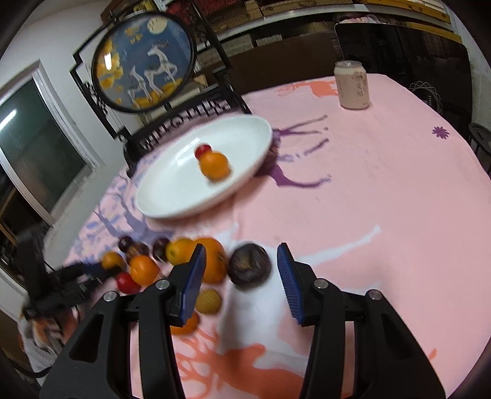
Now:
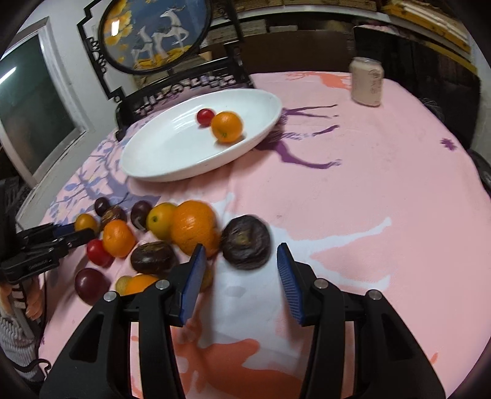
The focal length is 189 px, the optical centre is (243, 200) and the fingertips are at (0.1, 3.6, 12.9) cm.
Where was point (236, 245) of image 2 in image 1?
[240, 268]
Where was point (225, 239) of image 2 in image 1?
[231, 266]
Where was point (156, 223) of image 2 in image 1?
[174, 257]
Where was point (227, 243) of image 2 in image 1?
[232, 268]
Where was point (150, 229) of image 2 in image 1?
[169, 261]
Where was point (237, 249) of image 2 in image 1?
[241, 271]
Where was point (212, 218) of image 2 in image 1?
[220, 248]
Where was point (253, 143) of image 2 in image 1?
[250, 172]
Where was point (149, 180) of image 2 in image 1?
[163, 218]
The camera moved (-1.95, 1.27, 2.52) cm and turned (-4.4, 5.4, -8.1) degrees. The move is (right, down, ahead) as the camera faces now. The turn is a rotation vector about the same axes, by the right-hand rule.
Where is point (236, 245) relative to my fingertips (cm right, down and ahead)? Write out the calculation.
Match in image 1: (240, 268)
Lens distortion: small
Corrected for the turn = (240, 268) rotated by (4.4, -5.4, 8.1) degrees = (214, 250)
Disparity in x = 214 - 236 = -22 px
Pixels from centre = 214 - 243 = -29 px
Depth = (focal length * move right - pixels from centre * move ahead) / disparity = (189 * (-1.95) - (-29) * 2.52) / (-22) = (-368.55 - (-73.08)) / (-22) = -295.47 / (-22) = 13.4 cm
Right of the camera = (x - centre x) * depth / focal length = (236 - 243) * 13.4 / 189 = -0.5 cm
Down from the camera = (y - centre y) * depth / focal length = (245 - 200) * 13.4 / 189 = 3.2 cm
Offset = (right, down, depth) - fingertips = (-0.5, 3.2, 13.4) - (0.1, 3.6, 12.9) = (-0.6, -0.4, 0.5) cm
Between the fingers? maybe
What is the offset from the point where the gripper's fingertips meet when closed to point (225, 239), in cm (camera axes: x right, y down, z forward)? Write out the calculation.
Match in image 1: (231, 266)
Lens distortion: small
Corrected for the turn = (231, 266) rotated by (4.4, -5.4, 8.1) degrees = (205, 247)
Disparity in x = 205 - 225 = -20 px
Pixels from centre = 205 - 243 = -38 px
Depth = (focal length * move right - pixels from centre * move ahead) / disparity = (189 * (-1.95) - (-38) * 2.52) / (-20) = (-368.55 - (-95.76)) / (-20) = -272.79 / (-20) = 13.6 cm
Right of the camera = (x - centre x) * depth / focal length = (225 - 243) * 13.6 / 189 = -1.3 cm
Down from the camera = (y - centre y) * depth / focal length = (239 - 200) * 13.6 / 189 = 2.8 cm
Offset = (right, down, depth) - fingertips = (-1.3, 2.8, 13.6) - (0.1, 3.6, 12.9) = (-1.4, -0.8, 0.7) cm
Between the fingers? maybe
